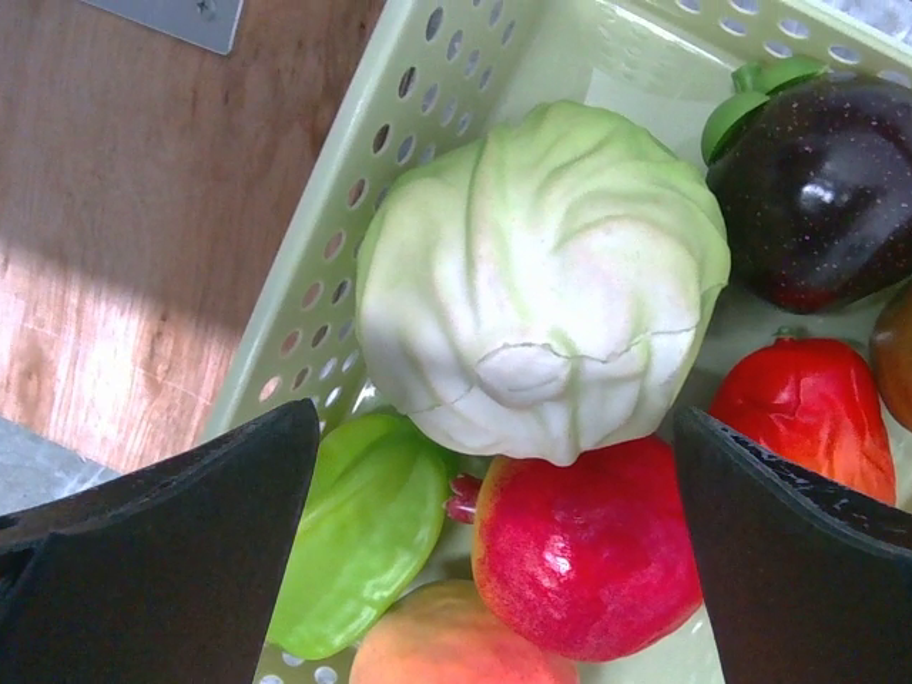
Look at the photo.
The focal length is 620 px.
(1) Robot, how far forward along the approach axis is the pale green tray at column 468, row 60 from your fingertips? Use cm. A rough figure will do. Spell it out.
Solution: Nine centimetres.
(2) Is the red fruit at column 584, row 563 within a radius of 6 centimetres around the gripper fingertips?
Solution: Yes.
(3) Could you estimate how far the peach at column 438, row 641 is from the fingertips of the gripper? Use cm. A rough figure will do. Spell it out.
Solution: Eight centimetres.
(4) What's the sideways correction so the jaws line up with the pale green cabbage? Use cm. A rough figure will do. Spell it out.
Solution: Right: one centimetre.
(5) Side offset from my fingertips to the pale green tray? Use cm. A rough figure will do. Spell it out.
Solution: Left: one centimetre.
